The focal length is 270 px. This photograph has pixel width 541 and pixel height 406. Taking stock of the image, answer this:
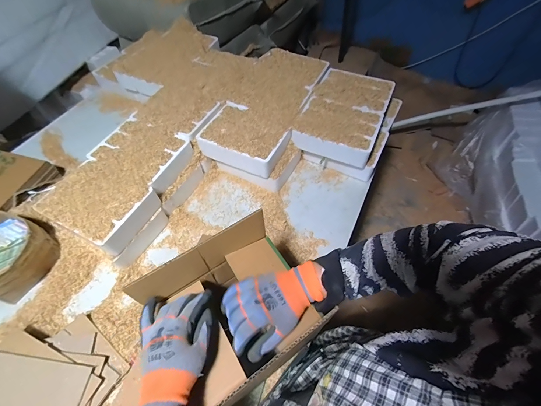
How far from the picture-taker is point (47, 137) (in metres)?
0.98

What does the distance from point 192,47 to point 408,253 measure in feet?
3.64

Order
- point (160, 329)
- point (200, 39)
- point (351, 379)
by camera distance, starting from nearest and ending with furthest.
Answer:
point (351, 379)
point (160, 329)
point (200, 39)

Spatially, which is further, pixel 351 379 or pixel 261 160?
pixel 261 160

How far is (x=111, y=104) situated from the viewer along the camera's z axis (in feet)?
3.56

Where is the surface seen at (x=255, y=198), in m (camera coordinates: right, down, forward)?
(-0.048, -0.015, 0.835)

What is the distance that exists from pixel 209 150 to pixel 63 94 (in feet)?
5.01

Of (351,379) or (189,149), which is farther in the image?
(189,149)

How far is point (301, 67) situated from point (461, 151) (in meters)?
1.38

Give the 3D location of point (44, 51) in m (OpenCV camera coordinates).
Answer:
(-1.196, -0.802, 1.407)

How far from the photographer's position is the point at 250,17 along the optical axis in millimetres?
1372

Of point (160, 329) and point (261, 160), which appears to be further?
point (261, 160)

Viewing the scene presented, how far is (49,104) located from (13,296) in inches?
61.73

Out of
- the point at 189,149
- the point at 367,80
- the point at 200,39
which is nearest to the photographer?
the point at 189,149

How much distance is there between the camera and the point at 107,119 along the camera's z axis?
1050 mm

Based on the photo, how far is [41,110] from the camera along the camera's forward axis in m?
1.71

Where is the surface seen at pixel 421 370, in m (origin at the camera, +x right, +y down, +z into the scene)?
(0.134, 0.148, 0.235)

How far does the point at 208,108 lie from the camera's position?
0.85 meters

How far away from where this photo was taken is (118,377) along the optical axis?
0.57 m

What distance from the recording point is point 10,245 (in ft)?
2.10

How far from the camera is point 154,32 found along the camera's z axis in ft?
3.90

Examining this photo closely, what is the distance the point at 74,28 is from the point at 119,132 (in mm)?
1181

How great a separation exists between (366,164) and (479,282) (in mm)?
559
